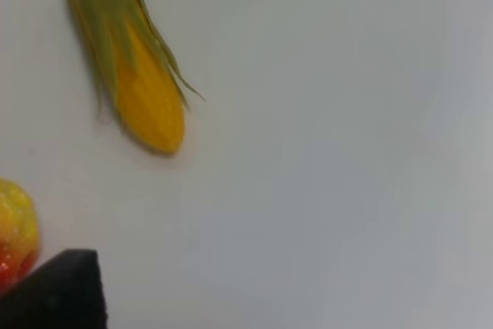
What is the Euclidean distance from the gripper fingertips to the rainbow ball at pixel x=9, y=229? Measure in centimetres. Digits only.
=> 26.8
